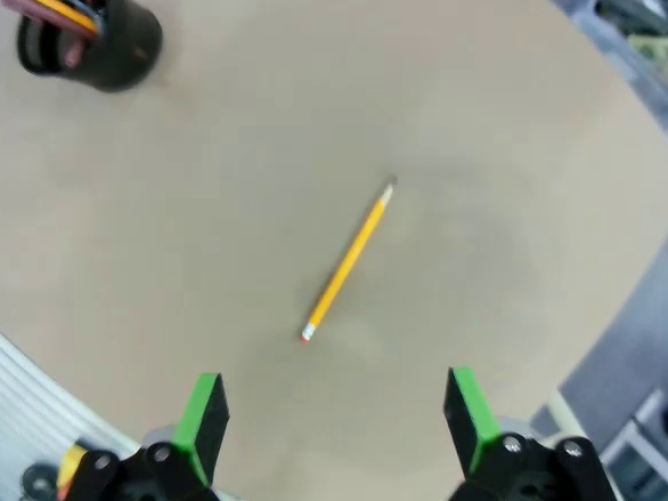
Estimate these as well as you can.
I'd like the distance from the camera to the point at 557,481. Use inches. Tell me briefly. Looks like 3.1 inches.
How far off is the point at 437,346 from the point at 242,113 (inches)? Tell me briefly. About 10.3 inches.
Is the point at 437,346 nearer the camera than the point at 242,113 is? No.
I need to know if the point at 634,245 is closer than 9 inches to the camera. No.
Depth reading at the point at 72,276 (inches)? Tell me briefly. Maybe 13.2 inches.
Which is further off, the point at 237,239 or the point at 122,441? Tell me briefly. My answer is the point at 122,441.
